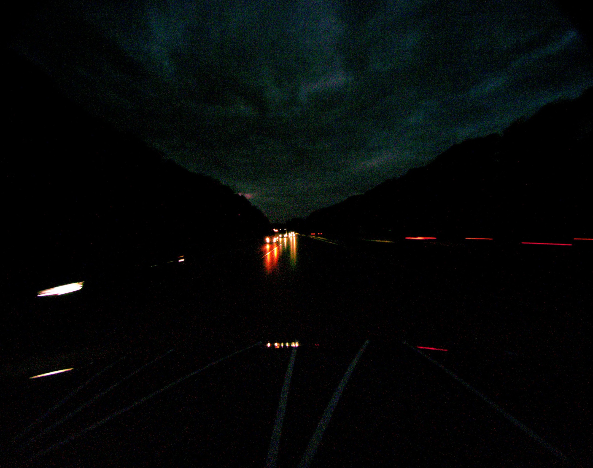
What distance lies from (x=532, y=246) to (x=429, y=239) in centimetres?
653

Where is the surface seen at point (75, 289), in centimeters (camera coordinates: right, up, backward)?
(-404, -97, -378)

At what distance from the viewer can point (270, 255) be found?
54.4 ft

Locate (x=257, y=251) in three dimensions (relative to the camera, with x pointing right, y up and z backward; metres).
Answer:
(-3.86, -1.49, -19.83)

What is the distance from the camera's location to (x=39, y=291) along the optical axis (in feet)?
12.1

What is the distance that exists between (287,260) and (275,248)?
418 inches

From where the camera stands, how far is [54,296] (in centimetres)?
364

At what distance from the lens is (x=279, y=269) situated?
32.3 ft

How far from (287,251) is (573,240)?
19268 millimetres

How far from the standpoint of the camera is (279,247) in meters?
24.4

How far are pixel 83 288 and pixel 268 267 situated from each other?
7167mm

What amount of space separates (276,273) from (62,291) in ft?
19.7

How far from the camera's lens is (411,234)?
141 ft

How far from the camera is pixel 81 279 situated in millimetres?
4082

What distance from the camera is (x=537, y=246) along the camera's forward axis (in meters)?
14.3

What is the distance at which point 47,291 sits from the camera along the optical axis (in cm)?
370

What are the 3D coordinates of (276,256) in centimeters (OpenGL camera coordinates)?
(-159, -150, -1536)
